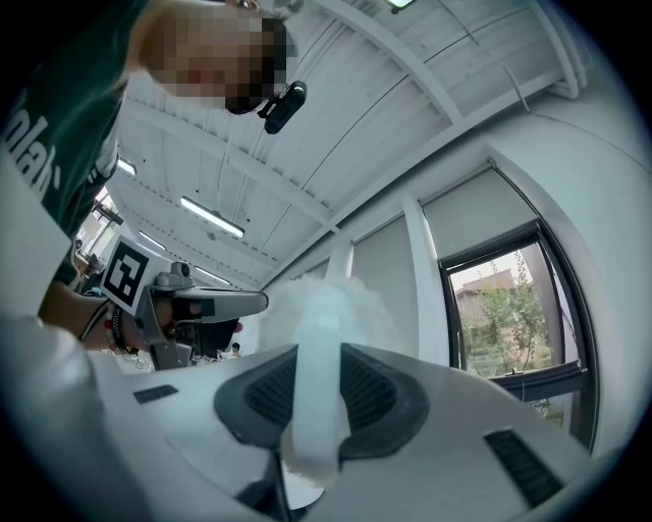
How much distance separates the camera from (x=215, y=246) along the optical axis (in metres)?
3.068

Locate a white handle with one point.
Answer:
(318, 377)

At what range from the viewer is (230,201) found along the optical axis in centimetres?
197.4

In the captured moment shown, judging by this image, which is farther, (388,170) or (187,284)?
(388,170)

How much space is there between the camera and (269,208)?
2.008m

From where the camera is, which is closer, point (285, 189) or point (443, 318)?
point (443, 318)

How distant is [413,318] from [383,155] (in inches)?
54.96

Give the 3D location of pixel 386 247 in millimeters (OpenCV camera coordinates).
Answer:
(543, -160, 1340)

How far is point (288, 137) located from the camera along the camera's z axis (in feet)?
3.958

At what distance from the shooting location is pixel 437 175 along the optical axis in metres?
0.983

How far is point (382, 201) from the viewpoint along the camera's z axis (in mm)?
1410

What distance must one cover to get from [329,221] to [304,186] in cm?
51.3

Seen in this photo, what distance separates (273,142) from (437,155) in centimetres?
153.9

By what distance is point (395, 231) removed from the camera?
4.341 feet

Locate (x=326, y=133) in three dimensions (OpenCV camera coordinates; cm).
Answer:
(-0.1, -118.9, 114.2)

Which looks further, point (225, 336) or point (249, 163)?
point (249, 163)

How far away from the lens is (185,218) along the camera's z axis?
2.230m

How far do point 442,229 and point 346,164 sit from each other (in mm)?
1064
